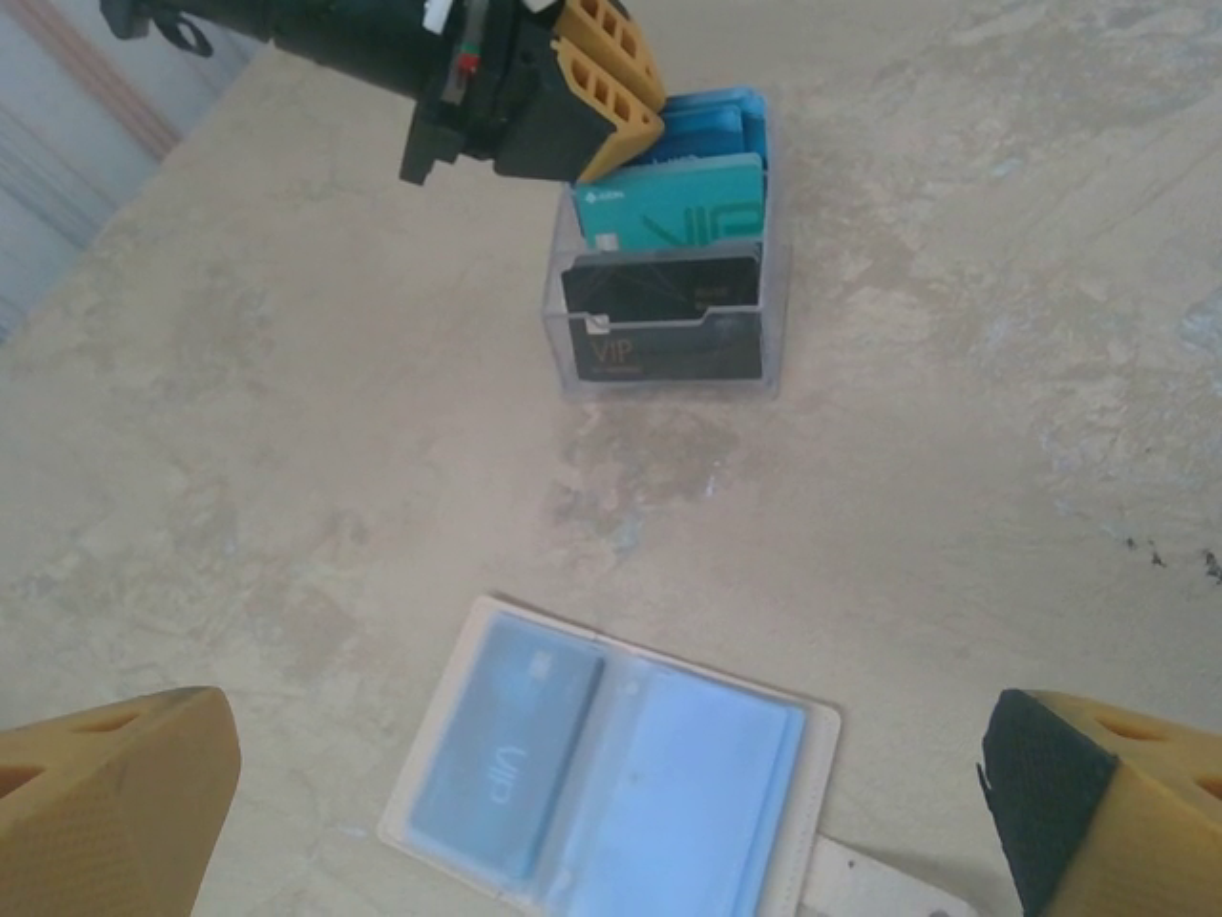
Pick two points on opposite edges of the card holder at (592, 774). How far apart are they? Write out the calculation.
Actual size ≈ 16.0 cm
Edges: (422, 726), (809, 853)
Apparent size = √((809 − 422)² + (853 − 726)²) = 407 px
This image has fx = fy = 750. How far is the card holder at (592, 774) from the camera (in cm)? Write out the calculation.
Distance = focal length × actual size ÷ apparent size = 750 × 16.0 ÷ 407 = 29.5 cm
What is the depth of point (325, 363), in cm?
44.8
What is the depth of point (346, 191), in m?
0.524
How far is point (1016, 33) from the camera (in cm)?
40.4
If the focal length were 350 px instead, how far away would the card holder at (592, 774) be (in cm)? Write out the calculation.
Distance = focal length × actual size ÷ apparent size = 350 × 16.0 ÷ 407 = 13.8 cm
